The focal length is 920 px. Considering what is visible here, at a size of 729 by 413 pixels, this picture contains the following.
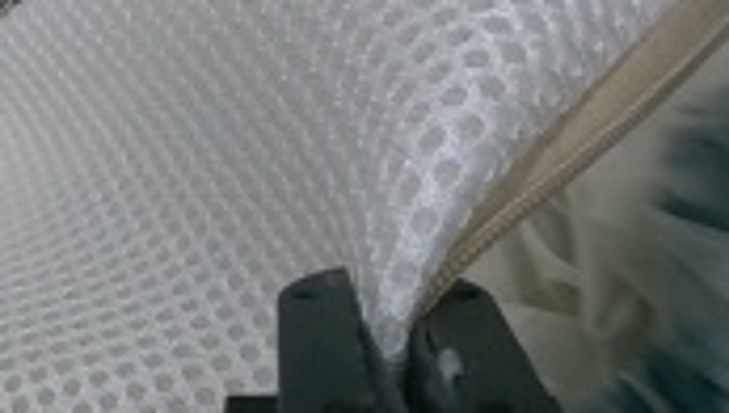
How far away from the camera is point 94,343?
169mm

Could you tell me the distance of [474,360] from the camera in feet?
0.29

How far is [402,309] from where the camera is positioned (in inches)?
4.18

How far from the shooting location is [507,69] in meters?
0.12

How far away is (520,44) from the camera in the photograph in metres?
0.13

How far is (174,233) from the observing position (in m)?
0.17

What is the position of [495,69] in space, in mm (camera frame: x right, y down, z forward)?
(17, -18, 124)

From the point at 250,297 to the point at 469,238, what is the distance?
0.05 metres

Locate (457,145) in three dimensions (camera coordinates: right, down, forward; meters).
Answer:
(0.011, -0.008, 0.118)

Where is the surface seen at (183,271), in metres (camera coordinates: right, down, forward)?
(-0.034, 0.012, 0.167)

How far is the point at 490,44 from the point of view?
128 mm

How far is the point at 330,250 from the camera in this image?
13.4cm

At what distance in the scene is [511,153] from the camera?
122 millimetres
